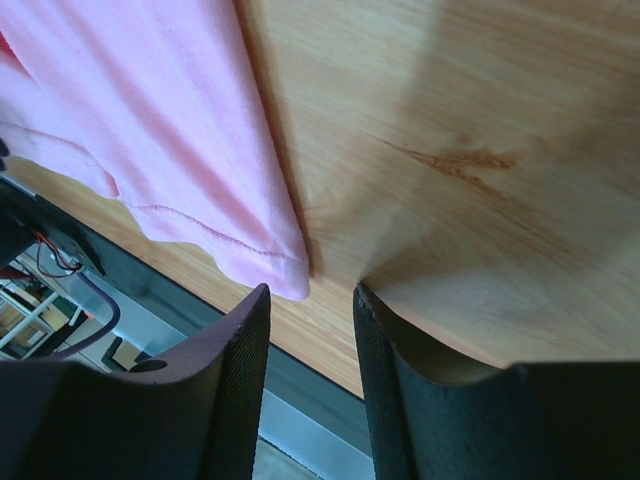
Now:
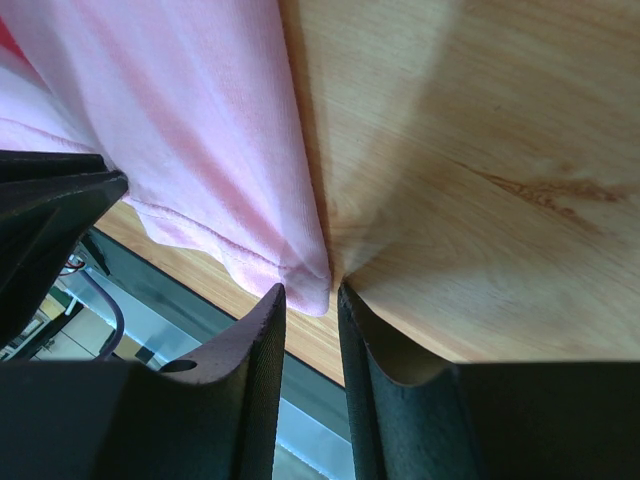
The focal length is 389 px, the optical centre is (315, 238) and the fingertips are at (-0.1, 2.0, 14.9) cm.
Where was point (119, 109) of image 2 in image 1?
[105, 107]
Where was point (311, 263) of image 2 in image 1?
[288, 246]
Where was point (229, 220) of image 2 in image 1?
[211, 208]
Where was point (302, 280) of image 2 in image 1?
[281, 264]
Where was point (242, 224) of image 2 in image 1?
[223, 211]
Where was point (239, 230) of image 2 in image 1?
[220, 218]
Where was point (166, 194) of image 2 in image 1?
[155, 189]
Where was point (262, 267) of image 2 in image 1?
[244, 254]
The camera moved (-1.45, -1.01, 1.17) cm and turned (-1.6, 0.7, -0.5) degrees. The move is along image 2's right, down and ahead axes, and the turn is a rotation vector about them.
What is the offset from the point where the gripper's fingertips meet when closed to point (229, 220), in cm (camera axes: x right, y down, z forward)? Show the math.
In image 1: (211, 208)
Lens distortion: small
Corrected for the turn = (211, 208) rotated by (1.6, -0.7, 0.5) degrees = (206, 196)
Shift in y = 196 - 220 = -24 px
Pixels from centre = 196 - 238 = -42 px
Depth = (focal length * move down - pixels from centre * move ahead) / shift = (389 * (-1.01) - (-42) * 1.17) / (-24) = (-392.89 - (-49.14)) / (-24) = -343.75 / (-24) = 14.3 cm
Right of the camera = (x - centre x) * depth / focal length = (229 - 315) * 14.3 / 389 = -3.2 cm
Down from the camera = (y - centre y) * depth / focal length = (220 - 238) * 14.3 / 389 = -0.7 cm
From the fingertips = (right, down, depth) - fingertips = (-3.2, -0.7, 14.3) - (-0.1, 2.0, 14.9) = (-3.1, -2.7, -0.6) cm
Between the fingers? no
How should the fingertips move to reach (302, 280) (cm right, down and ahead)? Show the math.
In image 1: (281, 264)
Lens distortion: small
Corrected for the turn = (281, 264) rotated by (1.6, -0.7, 0.5) degrees = (276, 253)
Shift in y = 253 - 280 = -27 px
Pixels from centre = 253 - 238 = 15 px
Depth = (focal length * move down - pixels from centre * move ahead) / shift = (389 * (-1.01) - 15 * 1.17) / (-27) = (-392.89 - 17.55) / (-27) = -410.44 / (-27) = 15.2 cm
Right of the camera = (x - centre x) * depth / focal length = (302 - 315) * 15.2 / 389 = -0.5 cm
Down from the camera = (y - centre y) * depth / focal length = (280 - 238) * 15.2 / 389 = 1.6 cm
From the fingertips = (right, down, depth) - fingertips = (-0.5, 1.6, 15.2) - (-0.1, 2.0, 14.9) = (-0.4, -0.4, 0.3) cm
Between the fingers? yes
